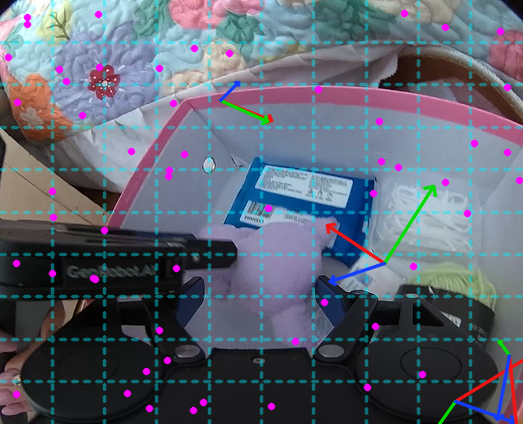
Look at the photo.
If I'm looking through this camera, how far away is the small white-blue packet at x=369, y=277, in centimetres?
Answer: Estimated at 15.8cm.
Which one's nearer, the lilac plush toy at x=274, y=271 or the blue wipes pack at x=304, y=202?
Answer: The lilac plush toy is in front.
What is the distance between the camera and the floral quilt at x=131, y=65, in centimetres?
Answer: 20.1cm or so.
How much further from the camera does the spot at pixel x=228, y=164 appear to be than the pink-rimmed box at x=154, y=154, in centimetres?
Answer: Around 8.1cm deeper.
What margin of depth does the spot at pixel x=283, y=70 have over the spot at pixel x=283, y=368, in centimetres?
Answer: Just about 13.9cm.
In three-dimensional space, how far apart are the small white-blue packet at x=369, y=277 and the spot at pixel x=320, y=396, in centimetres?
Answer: The distance is about 13.4cm.
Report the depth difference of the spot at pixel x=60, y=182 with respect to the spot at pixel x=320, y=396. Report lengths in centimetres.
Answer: The spot at pixel x=60, y=182 is farther by 22.4cm.
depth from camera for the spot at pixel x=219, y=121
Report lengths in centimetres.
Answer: I'd estimate 21.6cm.
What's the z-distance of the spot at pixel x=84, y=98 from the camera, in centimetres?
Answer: Roughly 21.9cm.
